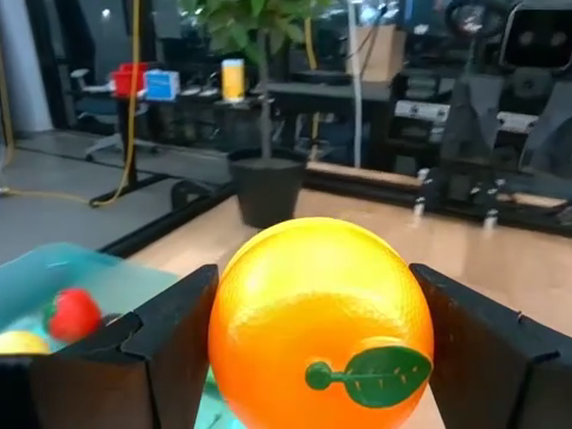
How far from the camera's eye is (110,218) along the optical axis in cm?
261.0

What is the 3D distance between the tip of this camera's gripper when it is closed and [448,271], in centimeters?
41.9

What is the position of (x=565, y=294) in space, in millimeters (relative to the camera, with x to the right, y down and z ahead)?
(319, 92, 441)

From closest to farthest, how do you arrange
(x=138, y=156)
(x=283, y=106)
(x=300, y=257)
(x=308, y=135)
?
(x=300, y=257)
(x=283, y=106)
(x=308, y=135)
(x=138, y=156)

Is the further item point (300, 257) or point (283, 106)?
point (283, 106)

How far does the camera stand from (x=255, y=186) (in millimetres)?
535

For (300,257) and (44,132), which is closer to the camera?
(300,257)

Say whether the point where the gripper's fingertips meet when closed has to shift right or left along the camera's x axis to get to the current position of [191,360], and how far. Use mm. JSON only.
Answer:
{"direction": "left", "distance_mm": 29}

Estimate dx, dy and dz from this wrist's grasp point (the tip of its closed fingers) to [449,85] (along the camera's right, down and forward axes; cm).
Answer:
(11.9, -12.1, 19.3)

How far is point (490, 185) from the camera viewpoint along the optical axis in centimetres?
63.4

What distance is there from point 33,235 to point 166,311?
275.8cm

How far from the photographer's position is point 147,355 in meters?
0.063

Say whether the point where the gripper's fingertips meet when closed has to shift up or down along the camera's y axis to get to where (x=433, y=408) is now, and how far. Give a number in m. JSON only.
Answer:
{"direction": "down", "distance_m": 0.127}

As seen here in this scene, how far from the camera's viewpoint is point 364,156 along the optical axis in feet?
3.383

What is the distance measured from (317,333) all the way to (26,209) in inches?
127.65

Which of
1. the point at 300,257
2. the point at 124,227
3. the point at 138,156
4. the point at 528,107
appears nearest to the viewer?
the point at 300,257

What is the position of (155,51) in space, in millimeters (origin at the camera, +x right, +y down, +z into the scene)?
(-1287, -1601, 3773)

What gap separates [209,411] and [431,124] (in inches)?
11.04

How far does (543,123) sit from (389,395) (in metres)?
0.245

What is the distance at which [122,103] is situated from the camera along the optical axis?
271.9 cm

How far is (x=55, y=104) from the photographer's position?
4.478 metres

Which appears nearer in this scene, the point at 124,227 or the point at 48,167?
the point at 124,227

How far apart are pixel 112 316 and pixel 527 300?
430 millimetres

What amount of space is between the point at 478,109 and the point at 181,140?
392.6cm

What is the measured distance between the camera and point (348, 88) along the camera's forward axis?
40.93 inches

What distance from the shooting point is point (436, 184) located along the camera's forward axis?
67.5cm

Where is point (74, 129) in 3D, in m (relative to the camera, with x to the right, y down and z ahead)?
(-2.525, -1.016, 4.541)
